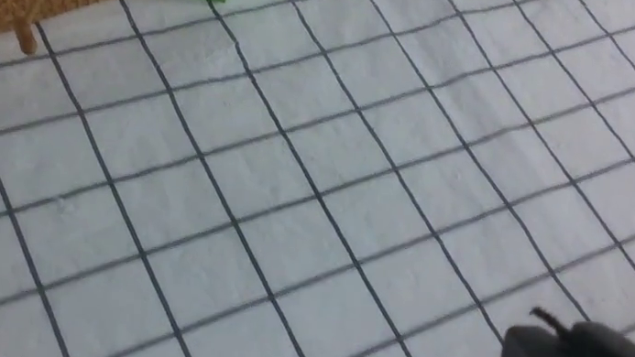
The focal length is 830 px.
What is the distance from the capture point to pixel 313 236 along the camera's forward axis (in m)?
0.401

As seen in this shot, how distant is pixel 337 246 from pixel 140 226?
9.5cm

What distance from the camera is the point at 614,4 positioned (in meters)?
0.552

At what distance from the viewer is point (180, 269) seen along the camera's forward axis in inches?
14.67

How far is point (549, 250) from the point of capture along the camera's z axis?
435 millimetres

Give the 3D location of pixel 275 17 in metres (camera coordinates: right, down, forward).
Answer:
(-0.024, -0.091, 0.467)

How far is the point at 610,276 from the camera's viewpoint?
437 millimetres

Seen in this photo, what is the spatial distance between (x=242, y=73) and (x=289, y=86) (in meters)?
0.026

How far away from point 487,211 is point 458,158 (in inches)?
1.31

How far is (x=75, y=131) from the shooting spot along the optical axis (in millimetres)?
394

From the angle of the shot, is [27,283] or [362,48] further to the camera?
[362,48]

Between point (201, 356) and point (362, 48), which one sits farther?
point (362, 48)

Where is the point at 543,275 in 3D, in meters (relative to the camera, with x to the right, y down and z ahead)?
(0.112, 0.048, 0.426)

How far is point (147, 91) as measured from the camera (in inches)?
16.43

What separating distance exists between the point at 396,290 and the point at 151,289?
0.116 meters

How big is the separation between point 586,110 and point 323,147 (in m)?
0.166

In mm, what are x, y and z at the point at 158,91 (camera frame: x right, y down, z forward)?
(-82, -45, 419)

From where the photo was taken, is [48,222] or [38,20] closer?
[48,222]

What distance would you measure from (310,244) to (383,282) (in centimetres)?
3.9

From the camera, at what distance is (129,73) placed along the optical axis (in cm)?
42.0

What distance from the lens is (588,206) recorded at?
458 millimetres
